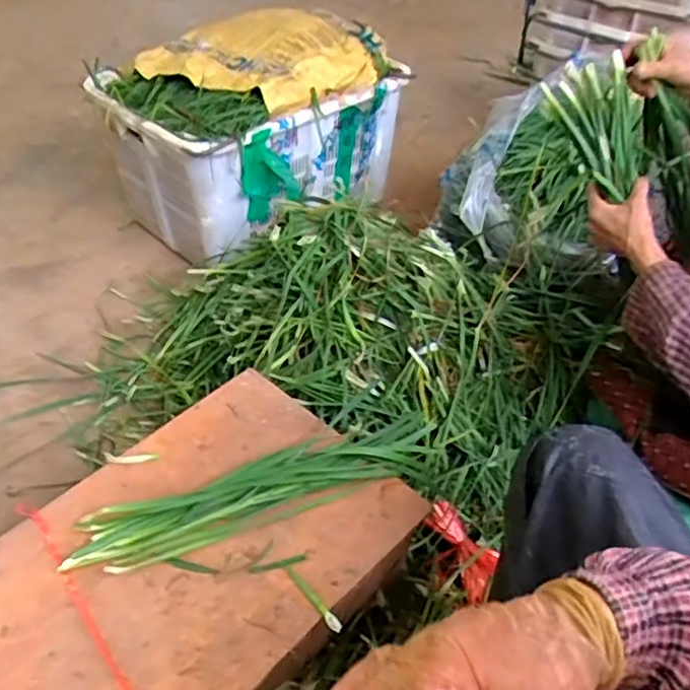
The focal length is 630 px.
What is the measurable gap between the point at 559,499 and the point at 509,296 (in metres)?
0.637

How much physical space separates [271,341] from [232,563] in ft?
1.368

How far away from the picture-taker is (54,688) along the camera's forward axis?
0.579 metres

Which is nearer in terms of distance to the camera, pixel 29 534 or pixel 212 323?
pixel 29 534

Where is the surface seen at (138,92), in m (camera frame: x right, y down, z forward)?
(-0.442, -0.539, 1.352)

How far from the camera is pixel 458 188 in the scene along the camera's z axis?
1329 mm

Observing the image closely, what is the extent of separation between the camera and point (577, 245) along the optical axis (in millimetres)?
1222

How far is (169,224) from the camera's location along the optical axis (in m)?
1.438

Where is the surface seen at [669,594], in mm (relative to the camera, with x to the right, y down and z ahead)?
(168, 129, 322)

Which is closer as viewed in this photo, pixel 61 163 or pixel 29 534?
pixel 29 534

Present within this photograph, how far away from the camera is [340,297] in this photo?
0.984 m

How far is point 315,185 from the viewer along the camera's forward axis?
4.633ft

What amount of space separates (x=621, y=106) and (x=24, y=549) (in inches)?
35.47

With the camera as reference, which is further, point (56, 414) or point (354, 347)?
point (56, 414)

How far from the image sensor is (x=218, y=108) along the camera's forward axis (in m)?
1.241

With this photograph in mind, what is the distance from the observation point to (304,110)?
1301mm

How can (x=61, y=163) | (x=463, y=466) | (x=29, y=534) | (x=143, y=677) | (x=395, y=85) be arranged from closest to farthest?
(x=143, y=677) < (x=29, y=534) < (x=463, y=466) < (x=395, y=85) < (x=61, y=163)

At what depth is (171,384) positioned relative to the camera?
3.853 ft

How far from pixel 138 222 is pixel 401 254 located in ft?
2.763

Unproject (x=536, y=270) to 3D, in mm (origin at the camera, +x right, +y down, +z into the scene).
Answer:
(372, -145, 1221)

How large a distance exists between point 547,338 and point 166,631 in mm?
772

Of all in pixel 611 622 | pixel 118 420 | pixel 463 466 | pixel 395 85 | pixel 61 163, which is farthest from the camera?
pixel 61 163

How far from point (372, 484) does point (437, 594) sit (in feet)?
0.727
